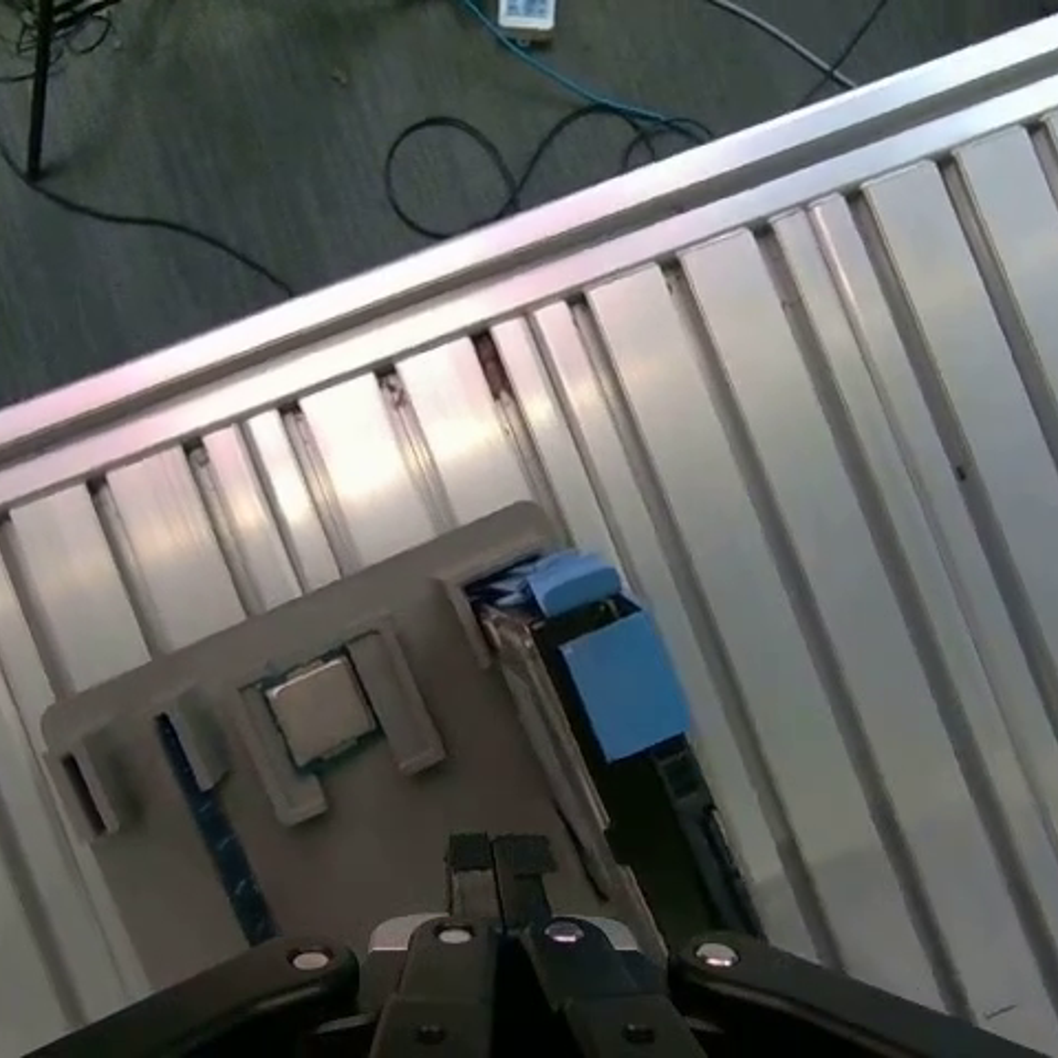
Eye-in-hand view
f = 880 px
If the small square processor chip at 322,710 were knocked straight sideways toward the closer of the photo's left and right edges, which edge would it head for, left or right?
left
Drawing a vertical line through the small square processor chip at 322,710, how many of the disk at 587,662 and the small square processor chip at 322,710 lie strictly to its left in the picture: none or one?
none
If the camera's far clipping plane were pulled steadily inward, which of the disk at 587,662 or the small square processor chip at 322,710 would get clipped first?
the small square processor chip
